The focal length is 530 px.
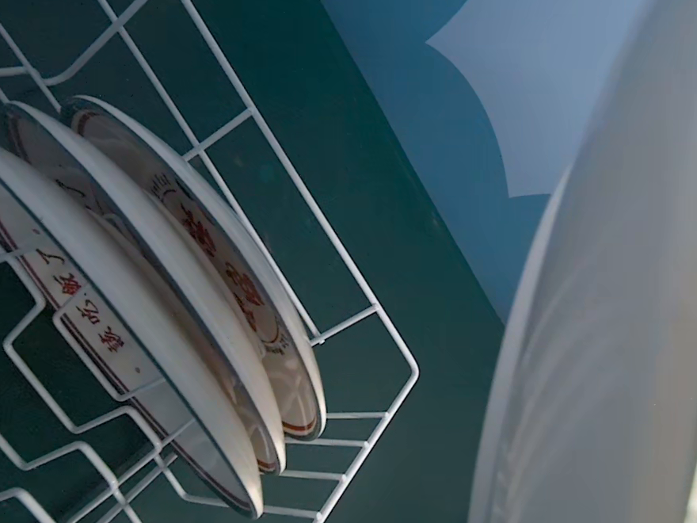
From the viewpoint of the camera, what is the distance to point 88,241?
0.660 ft

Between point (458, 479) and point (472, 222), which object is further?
point (472, 222)

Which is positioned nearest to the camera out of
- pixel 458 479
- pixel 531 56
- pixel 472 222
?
pixel 458 479

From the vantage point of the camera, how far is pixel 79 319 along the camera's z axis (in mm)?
327

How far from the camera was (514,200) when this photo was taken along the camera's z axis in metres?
0.70

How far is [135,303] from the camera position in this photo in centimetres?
19.7

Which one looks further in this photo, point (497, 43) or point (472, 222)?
point (472, 222)

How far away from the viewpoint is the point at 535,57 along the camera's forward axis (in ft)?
2.01

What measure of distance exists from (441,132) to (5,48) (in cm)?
46.1

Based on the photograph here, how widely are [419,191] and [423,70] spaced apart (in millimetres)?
150

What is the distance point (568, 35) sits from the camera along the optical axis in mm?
584

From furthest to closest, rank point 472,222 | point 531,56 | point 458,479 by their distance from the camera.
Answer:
point 472,222, point 531,56, point 458,479

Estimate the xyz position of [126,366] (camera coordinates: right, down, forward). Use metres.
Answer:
(-0.111, 0.052, 0.322)

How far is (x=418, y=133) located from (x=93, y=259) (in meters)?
0.58

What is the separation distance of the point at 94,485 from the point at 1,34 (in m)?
0.26

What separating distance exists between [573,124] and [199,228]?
1.747 feet

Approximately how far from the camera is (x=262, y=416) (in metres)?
0.22

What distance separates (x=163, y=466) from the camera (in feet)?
1.19

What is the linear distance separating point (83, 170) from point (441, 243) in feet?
1.63

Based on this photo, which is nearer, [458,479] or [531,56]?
[458,479]

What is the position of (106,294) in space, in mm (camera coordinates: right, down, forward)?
(-72, 10, 194)

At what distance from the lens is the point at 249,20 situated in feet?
1.85

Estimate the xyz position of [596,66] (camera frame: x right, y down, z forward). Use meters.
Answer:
(0.293, -0.215, 0.580)
